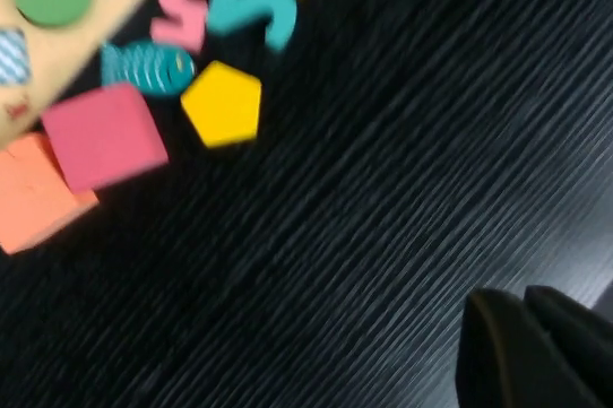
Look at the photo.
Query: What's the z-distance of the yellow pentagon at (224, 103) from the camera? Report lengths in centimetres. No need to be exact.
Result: Approximately 30 centimetres
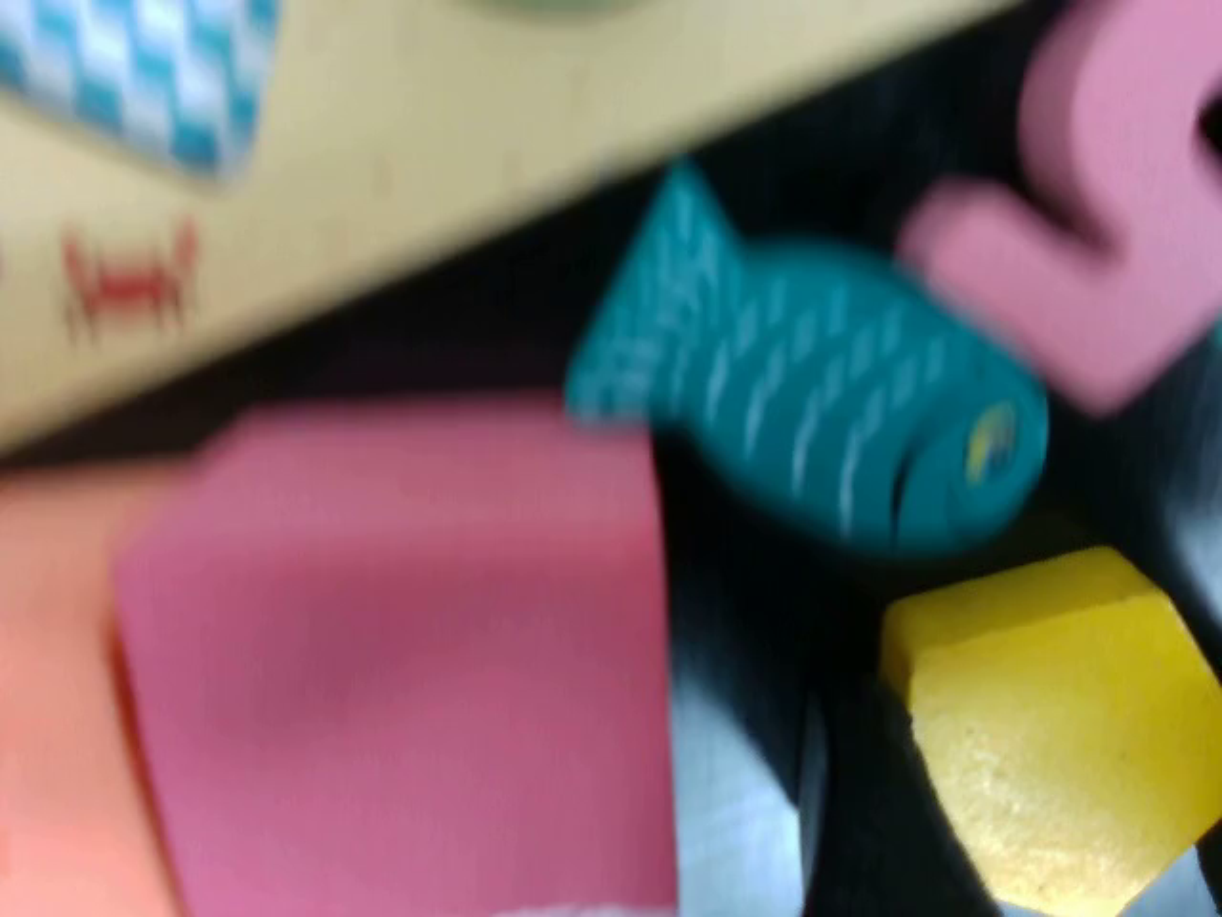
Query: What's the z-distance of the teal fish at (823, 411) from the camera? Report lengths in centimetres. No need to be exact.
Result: Approximately 10 centimetres
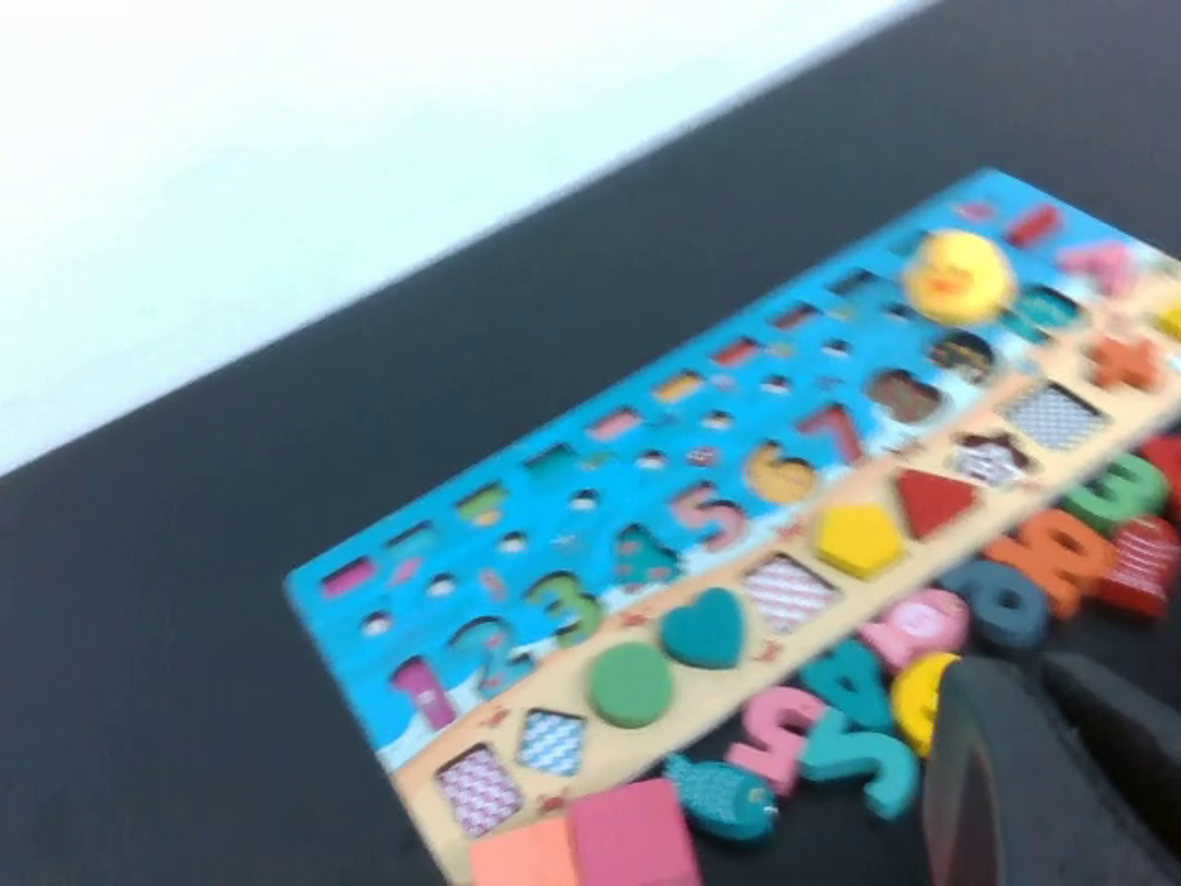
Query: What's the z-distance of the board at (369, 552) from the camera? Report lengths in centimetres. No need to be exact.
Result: Approximately 53 centimetres
